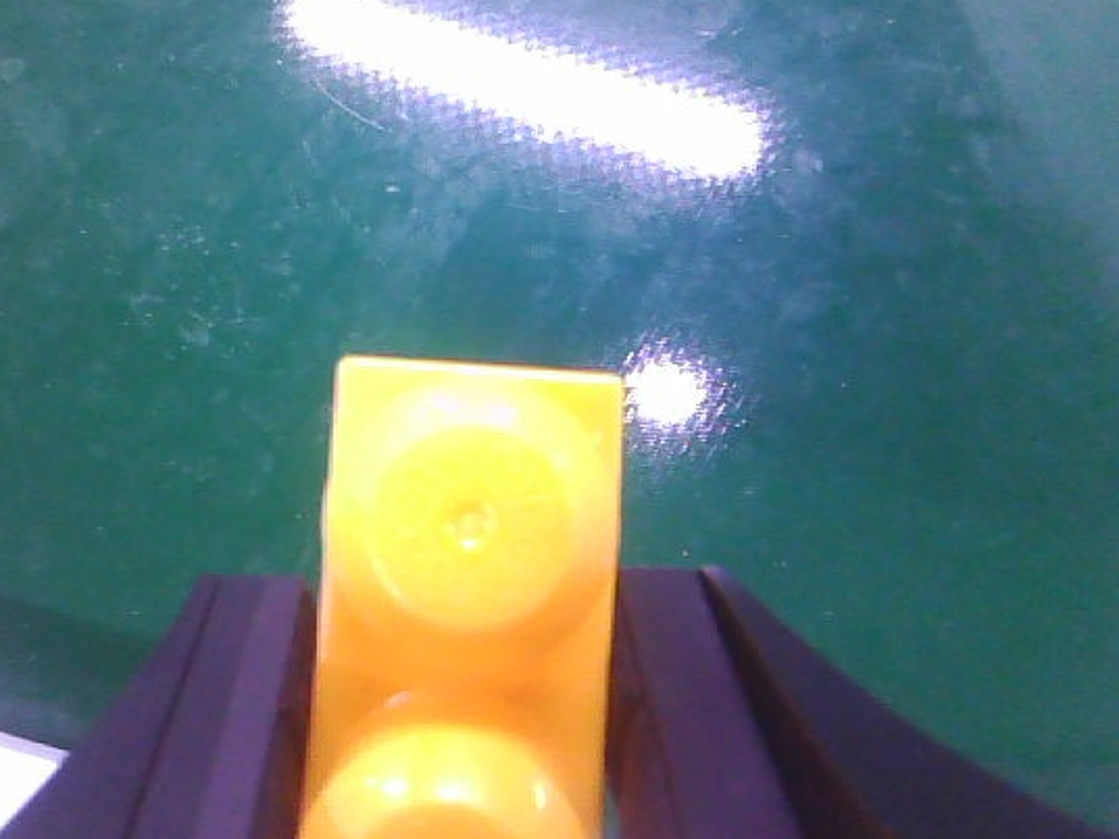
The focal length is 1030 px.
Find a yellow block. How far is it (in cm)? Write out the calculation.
Pixel: (474, 471)
Edges: (319, 631), (606, 650)
Size in pixels = √((606 − 319)² + (650 − 631)²) = 288 px
Physical size ≈ 2.9 cm
Depth = focal length × physical size / size in pixels = 1030 × 2.9 / 288 = 10.4 cm
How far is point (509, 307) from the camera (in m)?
0.305
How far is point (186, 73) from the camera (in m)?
0.328
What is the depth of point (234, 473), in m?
0.283
